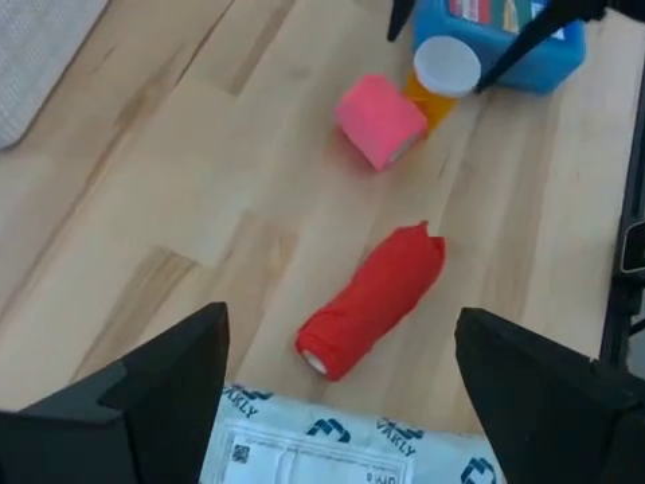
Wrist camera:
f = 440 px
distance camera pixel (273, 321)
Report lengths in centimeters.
30.9 centimeters
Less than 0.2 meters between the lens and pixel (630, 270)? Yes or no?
no
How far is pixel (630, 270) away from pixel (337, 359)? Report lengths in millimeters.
252 millimeters
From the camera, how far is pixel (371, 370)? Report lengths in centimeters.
31.7 centimeters
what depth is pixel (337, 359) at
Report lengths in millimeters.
280 millimeters
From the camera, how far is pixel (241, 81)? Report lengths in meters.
0.365 meters
